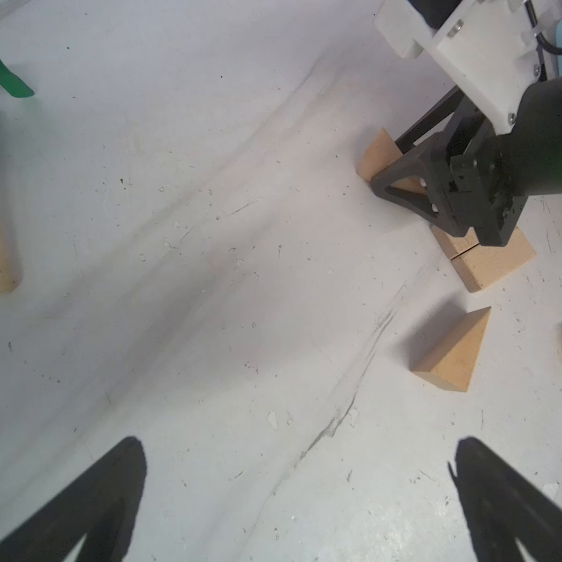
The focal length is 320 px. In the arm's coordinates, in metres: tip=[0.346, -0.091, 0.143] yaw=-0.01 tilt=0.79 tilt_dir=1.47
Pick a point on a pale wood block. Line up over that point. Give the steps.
Pale wood block: at (447, 366)
Going straight down, the gripper lands at: (287, 418)
Gap right in the picture ≈ 0.102 m
Gap up in the picture ≈ 0.031 m
Picture right, in the arm's axes = (cos(yaw), sin(yaw)) = (cos(-0.01), sin(-0.01)) = (1.000, -0.010)
Picture up, in the arm's axes = (-sin(yaw), cos(yaw)) = (0.010, 1.000)
Move = gap right * picture right + gap up * picture up = 0.102 * (1.000, -0.010) + 0.031 * (0.010, 1.000) = (0.102, 0.030) m
Target = tip + move = (0.346, -0.091) + (0.102, 0.030) = (0.448, -0.061) m
Distance to move = sqrt(0.102^2 + 0.030^2) = 0.106 m
Lined up to begin with (within 0.02 m)? 0.106 >= 0.02, so no
